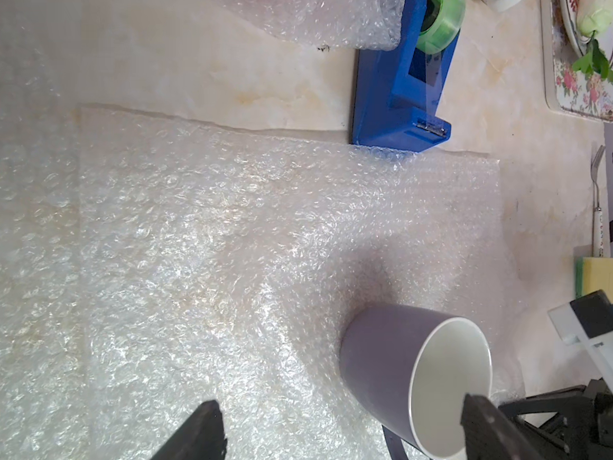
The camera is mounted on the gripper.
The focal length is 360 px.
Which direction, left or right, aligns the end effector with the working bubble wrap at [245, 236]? Left.
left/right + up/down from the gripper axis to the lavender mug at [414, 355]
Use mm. 49 millimeters right; 82 millimeters down.
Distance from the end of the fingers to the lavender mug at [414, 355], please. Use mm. 140 millimeters.
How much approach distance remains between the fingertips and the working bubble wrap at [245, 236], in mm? 153 millimeters.
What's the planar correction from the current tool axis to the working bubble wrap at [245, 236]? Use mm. 64 millimeters left; 29 millimeters down.
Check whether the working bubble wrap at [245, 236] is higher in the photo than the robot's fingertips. Yes.
